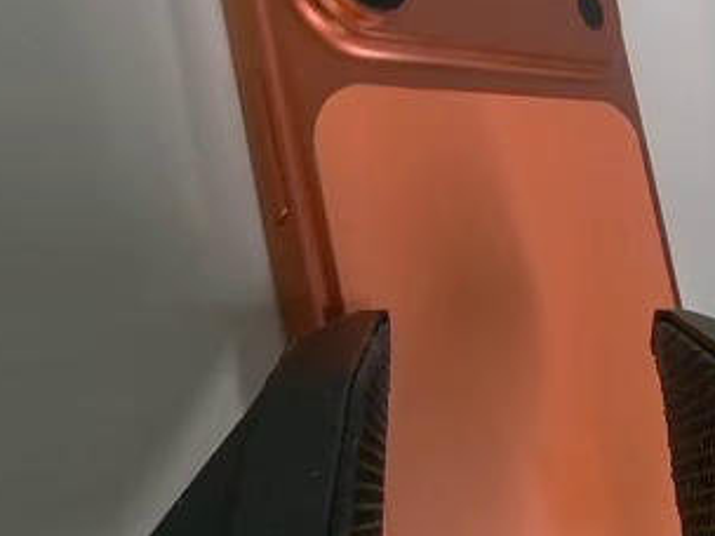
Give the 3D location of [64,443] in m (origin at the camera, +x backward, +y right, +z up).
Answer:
(-0.093, -0.029, -0.017)

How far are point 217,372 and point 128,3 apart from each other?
4.4cm

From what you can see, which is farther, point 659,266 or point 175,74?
point 659,266

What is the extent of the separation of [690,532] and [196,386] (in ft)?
0.180

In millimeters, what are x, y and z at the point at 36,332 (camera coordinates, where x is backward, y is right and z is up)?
(-94, -32, -6)

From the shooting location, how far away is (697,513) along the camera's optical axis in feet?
0.295

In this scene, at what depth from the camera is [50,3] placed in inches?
4.03

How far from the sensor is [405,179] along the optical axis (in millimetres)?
124

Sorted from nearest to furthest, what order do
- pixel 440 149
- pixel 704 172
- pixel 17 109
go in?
1. pixel 17 109
2. pixel 440 149
3. pixel 704 172

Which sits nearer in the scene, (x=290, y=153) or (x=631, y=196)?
(x=290, y=153)

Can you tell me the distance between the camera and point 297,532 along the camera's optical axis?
0.067 meters

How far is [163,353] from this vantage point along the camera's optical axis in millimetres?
102

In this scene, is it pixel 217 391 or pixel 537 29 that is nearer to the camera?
pixel 217 391

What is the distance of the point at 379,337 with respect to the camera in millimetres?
106

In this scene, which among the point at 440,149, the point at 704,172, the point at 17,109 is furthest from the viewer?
the point at 704,172

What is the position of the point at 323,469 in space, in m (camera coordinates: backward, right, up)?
(-0.074, -0.003, -0.016)

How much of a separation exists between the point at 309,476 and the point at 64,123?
0.164 feet

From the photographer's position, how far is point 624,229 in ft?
0.507

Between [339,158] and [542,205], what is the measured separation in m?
0.041

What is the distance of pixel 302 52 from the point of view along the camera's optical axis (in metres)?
0.111

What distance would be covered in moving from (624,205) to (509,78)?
0.111 feet

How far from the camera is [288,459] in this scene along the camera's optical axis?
0.252ft

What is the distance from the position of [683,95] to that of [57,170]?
0.444 feet
